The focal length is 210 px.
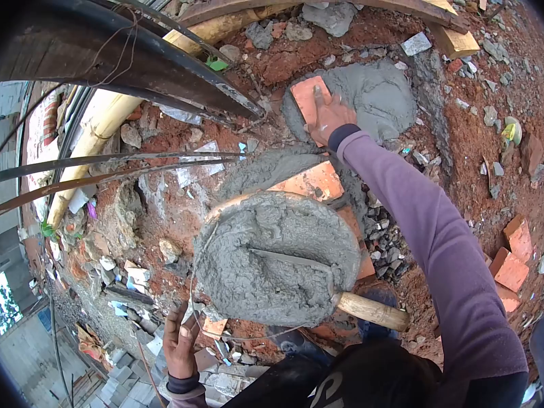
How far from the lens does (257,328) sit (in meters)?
0.654

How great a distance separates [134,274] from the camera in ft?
2.430

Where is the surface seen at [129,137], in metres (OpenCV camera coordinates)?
(-0.417, -0.196, 0.484)

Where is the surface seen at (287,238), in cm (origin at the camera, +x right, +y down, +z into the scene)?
(2.4, 5.1, 31.2)

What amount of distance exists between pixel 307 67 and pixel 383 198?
389 millimetres

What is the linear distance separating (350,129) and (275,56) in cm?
21.8

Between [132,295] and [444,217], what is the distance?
44.06 inches

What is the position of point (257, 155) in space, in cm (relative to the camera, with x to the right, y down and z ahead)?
(-4.0, -13.1, 55.3)

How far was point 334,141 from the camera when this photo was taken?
13.83 inches

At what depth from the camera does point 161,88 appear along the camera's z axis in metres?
0.143

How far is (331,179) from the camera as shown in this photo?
0.404 metres

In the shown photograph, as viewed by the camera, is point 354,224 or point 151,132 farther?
point 151,132

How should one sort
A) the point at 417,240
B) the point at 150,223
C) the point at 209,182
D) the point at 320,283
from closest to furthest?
1. the point at 417,240
2. the point at 320,283
3. the point at 209,182
4. the point at 150,223

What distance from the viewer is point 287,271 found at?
341 millimetres

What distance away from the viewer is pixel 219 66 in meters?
0.366

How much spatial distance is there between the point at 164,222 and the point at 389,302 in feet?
2.470

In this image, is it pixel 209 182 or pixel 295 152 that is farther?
pixel 209 182

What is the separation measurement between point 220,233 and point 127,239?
0.571m

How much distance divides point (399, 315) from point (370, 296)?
181 mm

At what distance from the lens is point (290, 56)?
348 mm

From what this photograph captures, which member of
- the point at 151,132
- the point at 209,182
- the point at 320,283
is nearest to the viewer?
the point at 320,283

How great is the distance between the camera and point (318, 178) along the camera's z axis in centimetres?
41.1

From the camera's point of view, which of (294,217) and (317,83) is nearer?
(294,217)
